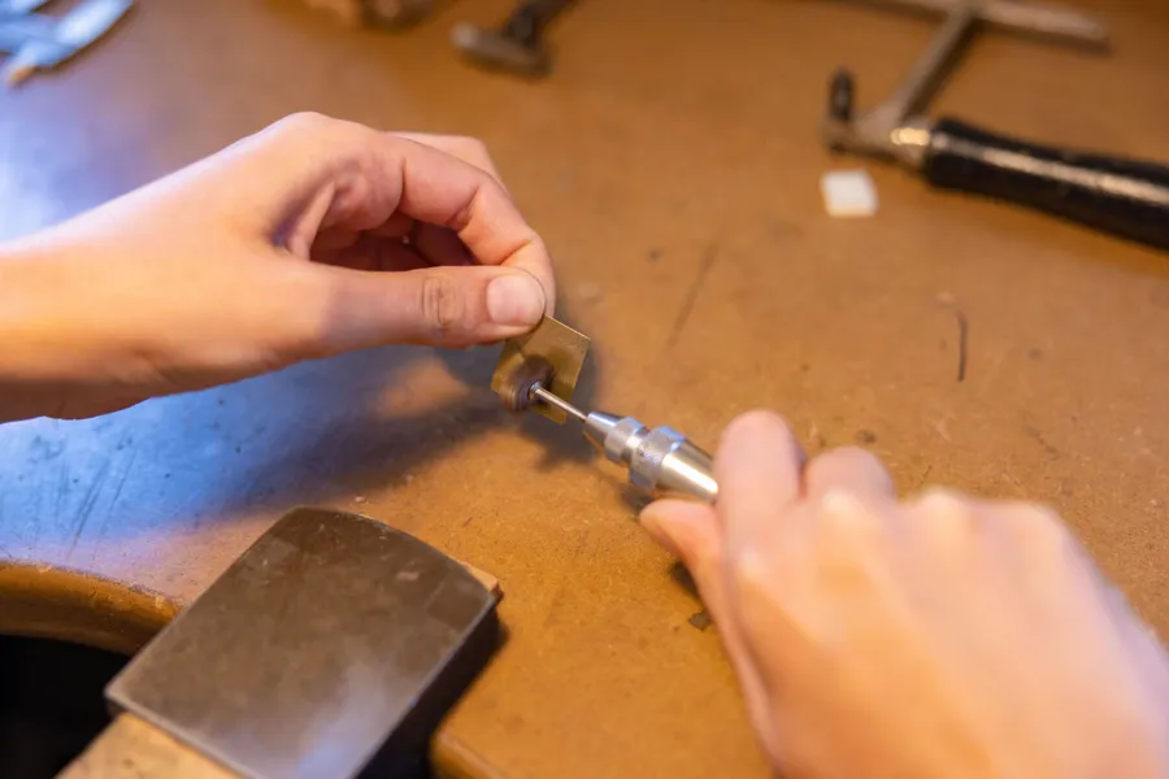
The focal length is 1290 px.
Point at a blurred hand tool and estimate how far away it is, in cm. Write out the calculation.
Position in the image: (618, 436)
Edges: (507, 377), (717, 494)
Apparent span = sqrt((717 - 507)^2 + (494 - 377)^2) = 240 px
Physical span ≈ 6.9 cm
Depth = focal length * physical span / apparent span = 1290 * 6.9 / 240 = 37.1 cm
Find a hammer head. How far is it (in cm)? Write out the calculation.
Position in the image: (500, 51)
Edges: (451, 34), (548, 66)
Apparent span = sqrt((548 - 451)^2 + (66 - 34)^2) = 102 px
Physical span ≈ 4.4 cm
Depth = focal length * physical span / apparent span = 1290 * 4.4 / 102 = 55.6 cm
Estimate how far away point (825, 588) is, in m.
0.305
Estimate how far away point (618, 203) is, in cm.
50.2
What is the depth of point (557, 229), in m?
0.490
